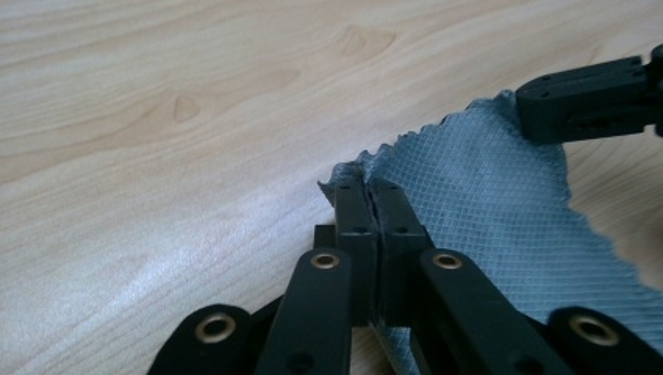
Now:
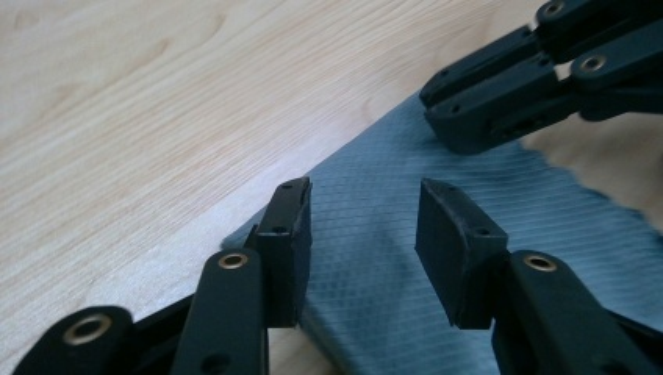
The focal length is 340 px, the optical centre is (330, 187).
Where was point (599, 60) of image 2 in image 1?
out of view
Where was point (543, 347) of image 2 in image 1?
on the gripper
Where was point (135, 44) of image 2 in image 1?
[303, 164]
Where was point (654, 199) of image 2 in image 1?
out of view
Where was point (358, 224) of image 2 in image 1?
moved
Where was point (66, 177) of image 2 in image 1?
hidden
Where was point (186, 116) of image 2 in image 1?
hidden
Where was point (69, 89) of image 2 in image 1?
[233, 219]
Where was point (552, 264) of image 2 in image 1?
on the gripper
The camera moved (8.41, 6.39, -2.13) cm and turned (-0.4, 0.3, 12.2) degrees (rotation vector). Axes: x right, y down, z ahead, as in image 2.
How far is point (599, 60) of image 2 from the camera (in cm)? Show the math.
Match in image 1: out of view, so can't triangulate
Depth by eye ≈ 8.6 cm
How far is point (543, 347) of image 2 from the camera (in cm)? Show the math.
Match in image 1: it moves with the camera, so can't triangulate
Depth by eye ≈ 5.0 cm
